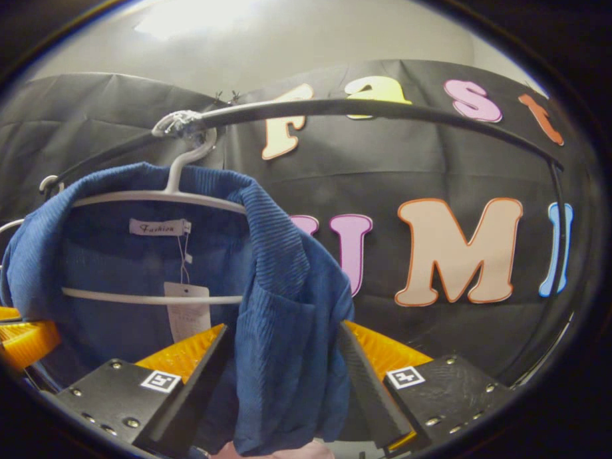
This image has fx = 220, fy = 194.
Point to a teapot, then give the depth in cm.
no teapot in this image

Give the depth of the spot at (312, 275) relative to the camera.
20.1 cm

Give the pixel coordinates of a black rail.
(388, 110)

